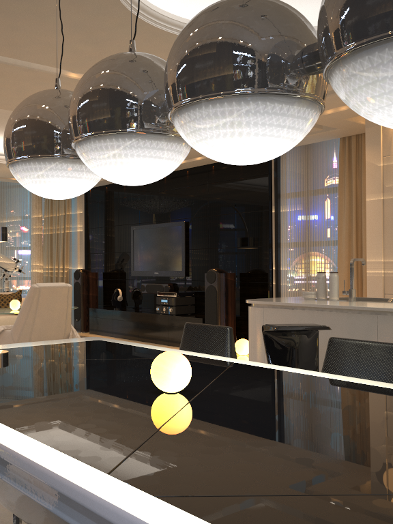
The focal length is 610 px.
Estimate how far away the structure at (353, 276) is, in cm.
439.8
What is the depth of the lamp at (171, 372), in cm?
184.3
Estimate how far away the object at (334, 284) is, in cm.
444.8
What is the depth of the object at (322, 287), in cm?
453.4
